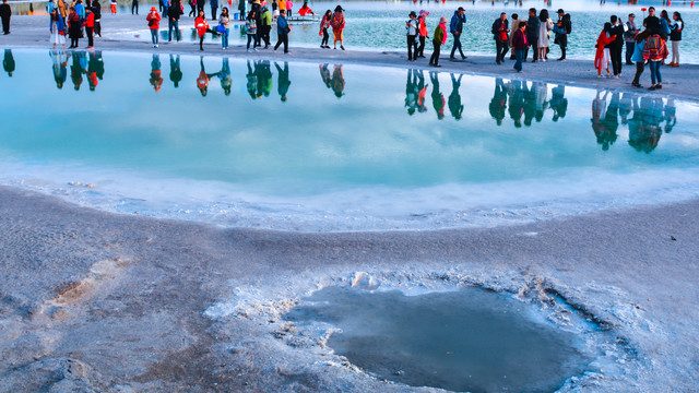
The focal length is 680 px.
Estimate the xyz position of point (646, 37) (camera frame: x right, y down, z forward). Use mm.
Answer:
(7476, -4007, 17141)

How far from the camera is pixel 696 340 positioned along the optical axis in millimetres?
5668

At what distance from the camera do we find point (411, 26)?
79.6 ft

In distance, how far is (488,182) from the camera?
10.7m

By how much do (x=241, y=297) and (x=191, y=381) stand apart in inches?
58.6

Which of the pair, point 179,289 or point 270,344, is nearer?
point 270,344

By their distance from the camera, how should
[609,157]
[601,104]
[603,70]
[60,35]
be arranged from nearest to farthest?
[609,157] < [601,104] < [603,70] < [60,35]

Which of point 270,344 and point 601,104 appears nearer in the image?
point 270,344

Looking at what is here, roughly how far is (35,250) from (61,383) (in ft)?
9.95

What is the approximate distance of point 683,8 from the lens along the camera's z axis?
7425 cm

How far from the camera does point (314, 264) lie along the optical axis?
23.8 feet

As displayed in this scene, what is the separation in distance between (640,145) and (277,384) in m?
10.5

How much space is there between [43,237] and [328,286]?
353cm

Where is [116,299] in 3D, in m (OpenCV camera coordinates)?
(-2.19, 0.97, 6.37)

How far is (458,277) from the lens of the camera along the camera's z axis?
699 centimetres

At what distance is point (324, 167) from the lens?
11.6 metres

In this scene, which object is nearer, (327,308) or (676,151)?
(327,308)

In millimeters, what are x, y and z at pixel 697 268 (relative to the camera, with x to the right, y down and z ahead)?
(3648, 750, 7129)

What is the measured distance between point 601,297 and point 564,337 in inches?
33.4

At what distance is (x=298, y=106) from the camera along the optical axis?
16875 millimetres

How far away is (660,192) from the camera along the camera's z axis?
391 inches

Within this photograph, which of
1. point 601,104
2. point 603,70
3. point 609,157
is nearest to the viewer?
point 609,157

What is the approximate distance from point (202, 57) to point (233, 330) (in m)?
22.1
